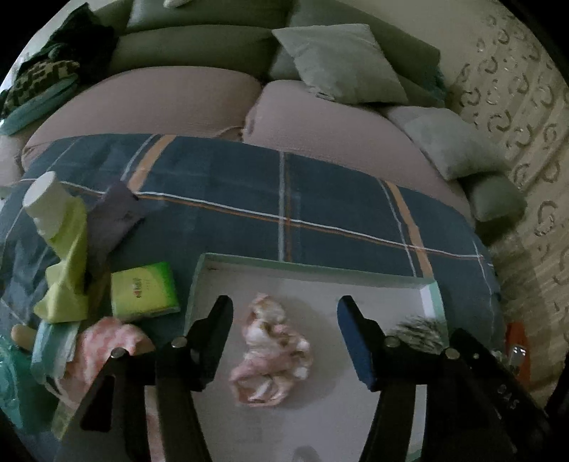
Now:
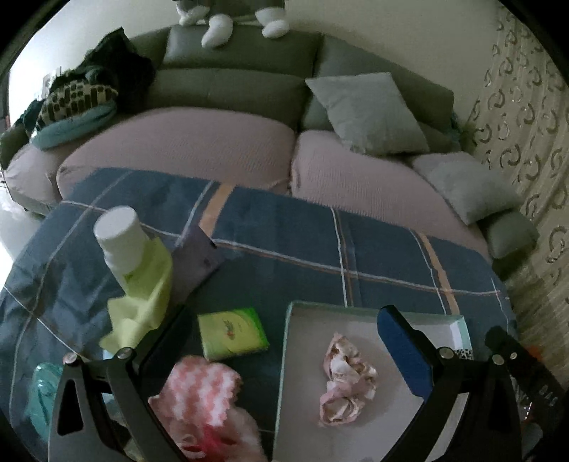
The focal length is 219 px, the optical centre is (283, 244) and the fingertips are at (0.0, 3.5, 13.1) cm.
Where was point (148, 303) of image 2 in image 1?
[65, 265]
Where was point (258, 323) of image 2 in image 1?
[169, 280]
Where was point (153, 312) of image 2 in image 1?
[68, 273]
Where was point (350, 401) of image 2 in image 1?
[272, 379]
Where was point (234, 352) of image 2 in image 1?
[142, 312]
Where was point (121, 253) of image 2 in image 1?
[45, 218]
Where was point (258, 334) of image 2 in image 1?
[165, 292]
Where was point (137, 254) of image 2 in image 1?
[58, 217]
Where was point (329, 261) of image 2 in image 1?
[265, 208]
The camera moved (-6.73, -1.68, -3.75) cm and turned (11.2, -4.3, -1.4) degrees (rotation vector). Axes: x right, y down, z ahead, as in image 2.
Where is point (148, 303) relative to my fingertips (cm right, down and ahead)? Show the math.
In image 1: (65, 265)
Lens distortion: too large to triangulate
Depth by eye: about 17.2 cm
Right of the camera: about -12.8 cm
Down from the camera: about 5.6 cm
Offset = (right, down, depth) - fingertips = (-12.8, 5.6, 17.2) - (0.0, 3.5, 13.1) = (-12.8, 2.1, 4.1) cm
Between the fingers? no
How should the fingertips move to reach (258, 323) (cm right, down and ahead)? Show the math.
In image 1: (169, 280)
Lens distortion: too large to triangulate
Depth by eye: about 21.1 cm
Right of the camera: about -2.6 cm
Down from the camera: about 8.1 cm
Offset = (right, down, depth) - fingertips = (-2.6, 8.1, 21.1) - (0.0, 3.5, 13.1) = (-2.6, 4.6, 8.0) cm
Between the fingers? no
